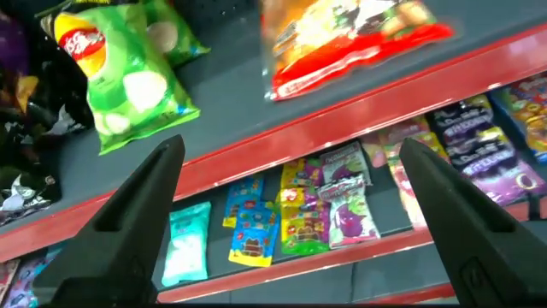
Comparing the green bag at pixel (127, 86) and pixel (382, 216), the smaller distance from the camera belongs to the green bag at pixel (127, 86).
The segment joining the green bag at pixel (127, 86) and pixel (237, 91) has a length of 0.13 m.
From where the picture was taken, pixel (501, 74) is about 0.24 m away.
